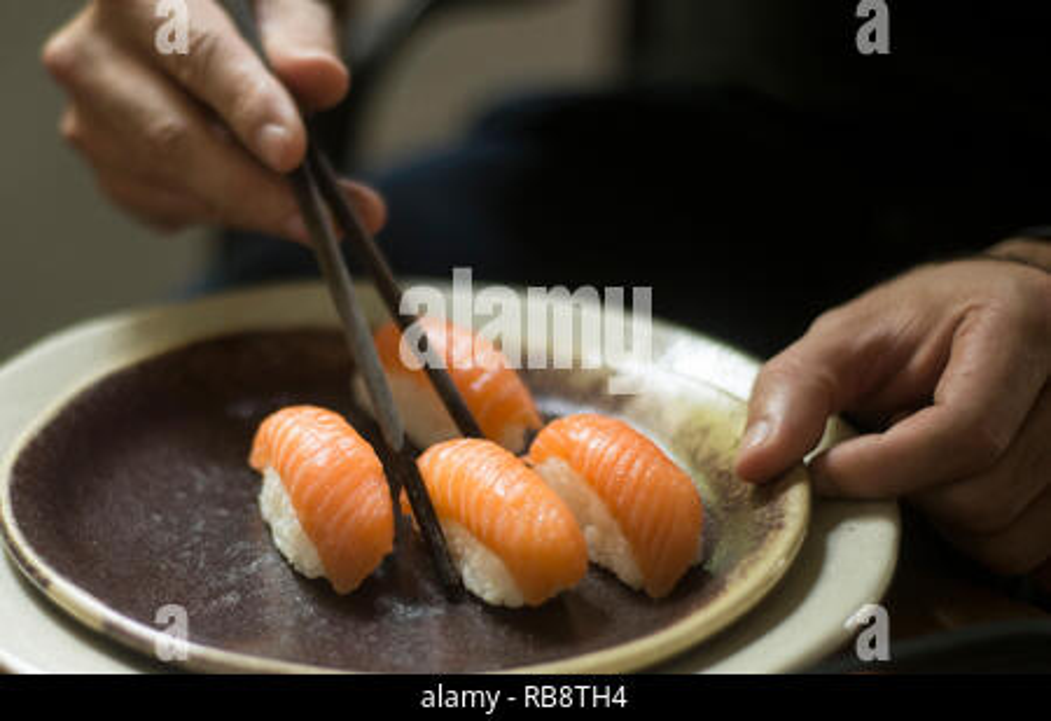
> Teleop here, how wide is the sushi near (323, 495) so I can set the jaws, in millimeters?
34 mm wide.
